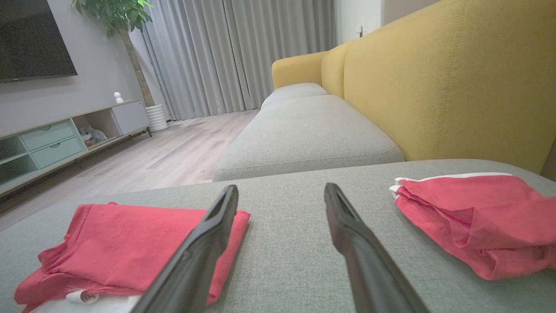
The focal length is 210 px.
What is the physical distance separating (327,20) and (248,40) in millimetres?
1191

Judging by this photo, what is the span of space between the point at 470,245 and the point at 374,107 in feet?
2.55

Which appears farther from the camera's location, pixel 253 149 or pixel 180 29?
pixel 180 29

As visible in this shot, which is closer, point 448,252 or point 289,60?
point 448,252

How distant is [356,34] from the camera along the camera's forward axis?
80.66 inches

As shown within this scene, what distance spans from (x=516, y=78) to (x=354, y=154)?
358mm

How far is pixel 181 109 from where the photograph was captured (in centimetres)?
373.6

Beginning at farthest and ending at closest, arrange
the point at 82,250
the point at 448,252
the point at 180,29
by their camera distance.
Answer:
the point at 180,29, the point at 82,250, the point at 448,252

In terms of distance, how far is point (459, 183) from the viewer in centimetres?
25.8

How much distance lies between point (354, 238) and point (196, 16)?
13.319 ft

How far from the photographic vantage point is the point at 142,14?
8.329ft

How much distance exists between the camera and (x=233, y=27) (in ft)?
10.35

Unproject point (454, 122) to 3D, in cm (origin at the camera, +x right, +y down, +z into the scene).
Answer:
(40.1, -11.7, 47.7)

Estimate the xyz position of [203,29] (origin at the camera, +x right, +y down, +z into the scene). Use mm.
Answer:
(-1136, -2190, 3191)

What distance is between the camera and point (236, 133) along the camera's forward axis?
2324 millimetres

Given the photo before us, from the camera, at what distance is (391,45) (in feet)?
2.22

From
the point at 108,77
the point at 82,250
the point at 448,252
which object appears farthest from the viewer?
the point at 108,77

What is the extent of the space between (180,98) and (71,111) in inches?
66.59

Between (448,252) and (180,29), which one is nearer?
(448,252)

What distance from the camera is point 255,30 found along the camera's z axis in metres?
3.15

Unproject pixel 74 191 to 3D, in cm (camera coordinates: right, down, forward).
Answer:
(-153.1, 12.7, 155.7)

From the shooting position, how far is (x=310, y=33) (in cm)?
310.8

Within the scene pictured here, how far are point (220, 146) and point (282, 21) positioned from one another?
2324 mm
